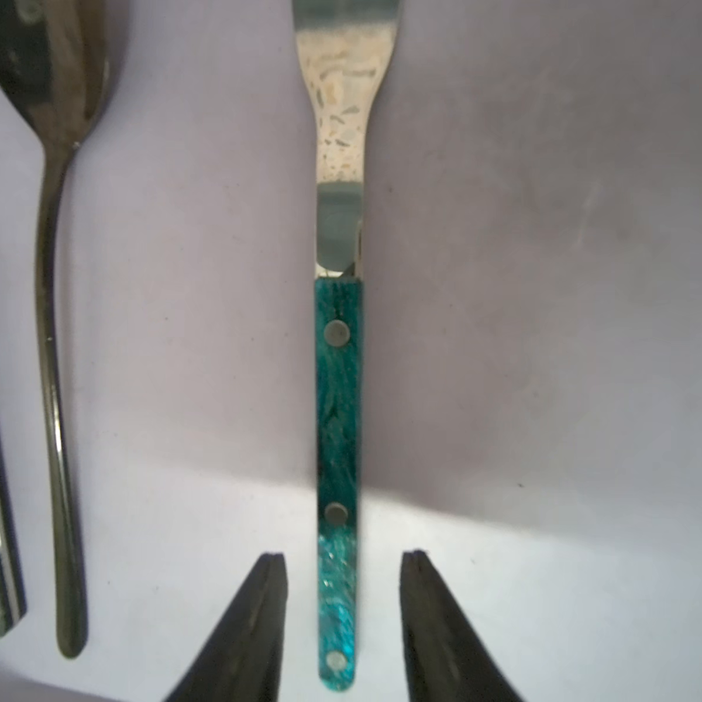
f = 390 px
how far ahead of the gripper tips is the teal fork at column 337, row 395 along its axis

0.8 in.

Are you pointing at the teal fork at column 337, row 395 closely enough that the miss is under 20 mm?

No.

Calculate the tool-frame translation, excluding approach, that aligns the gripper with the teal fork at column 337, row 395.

Left by 0.1 in, up by 1.4 in.

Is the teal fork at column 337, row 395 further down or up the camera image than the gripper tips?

Up.

